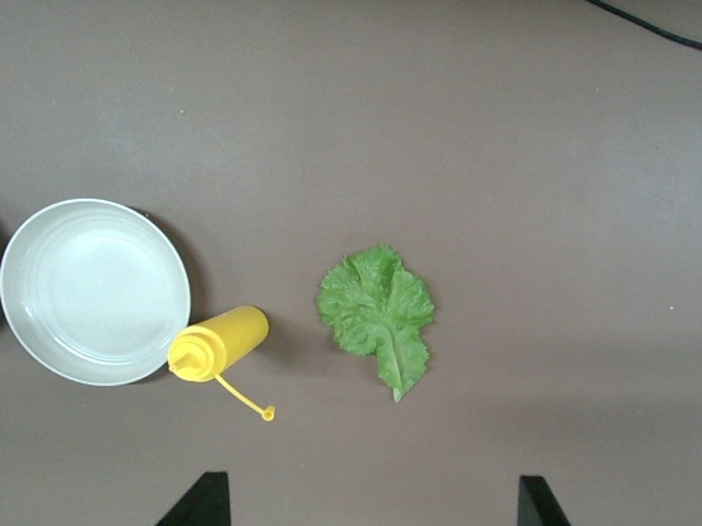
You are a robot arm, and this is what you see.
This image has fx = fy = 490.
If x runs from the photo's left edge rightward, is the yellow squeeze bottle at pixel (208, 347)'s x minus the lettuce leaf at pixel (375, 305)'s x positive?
No.
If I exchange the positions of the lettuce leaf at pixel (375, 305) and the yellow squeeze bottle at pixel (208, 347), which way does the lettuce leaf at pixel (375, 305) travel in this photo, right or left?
Left.
